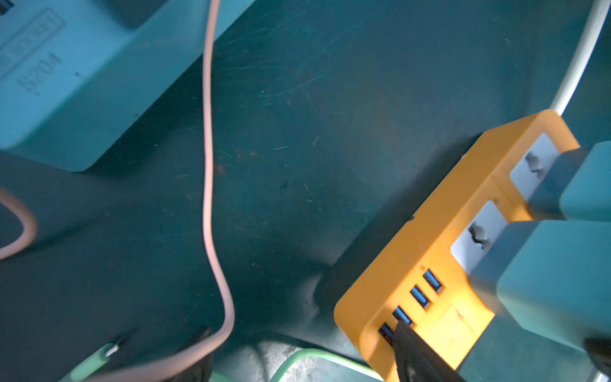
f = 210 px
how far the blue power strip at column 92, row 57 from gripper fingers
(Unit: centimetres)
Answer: approx. 12.5cm
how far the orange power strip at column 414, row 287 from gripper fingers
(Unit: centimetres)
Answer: approx. 5.4cm
